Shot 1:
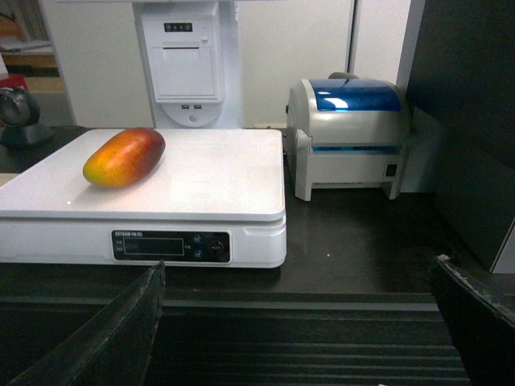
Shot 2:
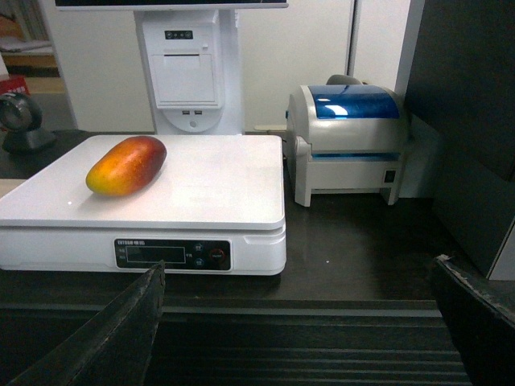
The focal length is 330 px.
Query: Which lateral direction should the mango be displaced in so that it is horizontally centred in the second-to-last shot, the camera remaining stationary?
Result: right
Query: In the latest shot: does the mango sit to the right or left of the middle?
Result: left
